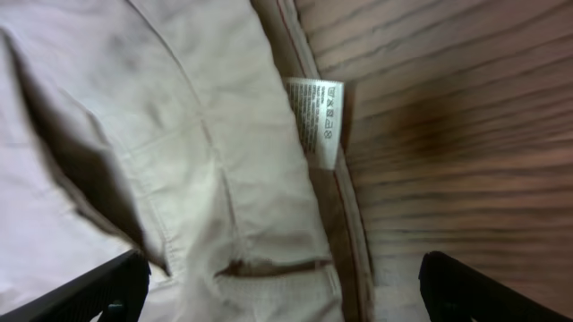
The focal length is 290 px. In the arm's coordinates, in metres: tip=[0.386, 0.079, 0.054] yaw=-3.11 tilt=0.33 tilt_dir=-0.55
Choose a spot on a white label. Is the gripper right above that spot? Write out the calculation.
White label: pixel (315, 95)
Where the gripper would land: (316, 200)
Error right in the picture ≈ -0.002 m
Error up in the picture ≈ 0.052 m
Picture right, in the arm's axes = (cos(yaw), sin(yaw)) = (cos(-3.11), sin(-3.11)) = (-1.000, -0.032)
Picture up, in the arm's axes = (-sin(yaw), cos(yaw)) = (0.032, -1.000)
Move = error right · picture right + error up · picture up = -0.002 · (-1.000, -0.032) + 0.052 · (0.032, -1.000) = (0.004, -0.052) m
Target = tip + move = (0.386, 0.079) + (0.004, -0.052) = (0.390, 0.027) m
Length of the move = √(0.004² + (-0.052)²) = 0.052 m
Lined up (within 0.02 m)? 0.052 ≥ 0.02, so no
